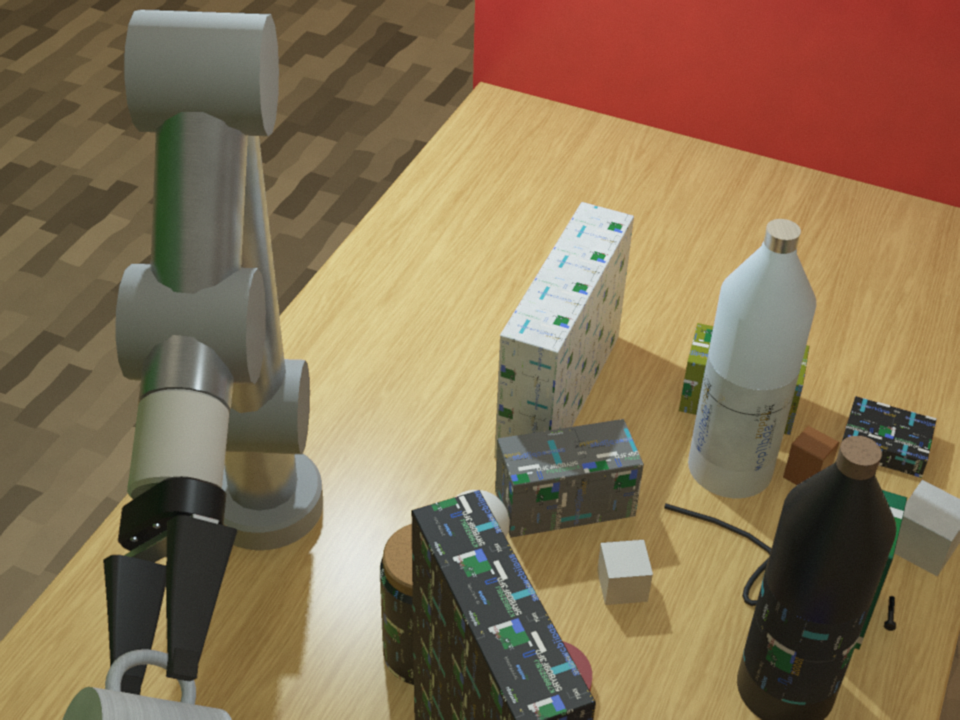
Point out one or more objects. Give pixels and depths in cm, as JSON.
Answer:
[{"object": "bottle", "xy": [752, 367], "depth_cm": 125.7}]

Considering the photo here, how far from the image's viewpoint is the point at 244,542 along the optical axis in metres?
1.305

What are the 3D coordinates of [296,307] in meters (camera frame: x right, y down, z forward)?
(-0.214, -0.061, 1.578)

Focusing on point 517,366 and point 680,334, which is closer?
point 517,366

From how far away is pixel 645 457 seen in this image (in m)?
1.419

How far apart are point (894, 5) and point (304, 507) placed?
3.038 feet

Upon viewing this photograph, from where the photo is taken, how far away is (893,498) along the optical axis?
47.52 inches

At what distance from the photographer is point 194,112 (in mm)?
968

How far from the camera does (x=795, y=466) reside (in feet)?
4.529

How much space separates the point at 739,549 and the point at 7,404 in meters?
1.675

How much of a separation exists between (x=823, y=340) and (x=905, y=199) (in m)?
0.318

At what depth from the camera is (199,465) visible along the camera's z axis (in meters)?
0.948

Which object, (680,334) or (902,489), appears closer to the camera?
(902,489)

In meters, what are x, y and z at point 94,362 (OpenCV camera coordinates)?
(-0.751, 0.005, 2.640)

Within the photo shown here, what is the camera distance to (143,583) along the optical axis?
96.5cm

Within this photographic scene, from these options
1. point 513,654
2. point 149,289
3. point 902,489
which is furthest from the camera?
point 902,489

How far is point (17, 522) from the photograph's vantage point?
2.345 metres

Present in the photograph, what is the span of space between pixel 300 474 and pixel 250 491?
0.068m
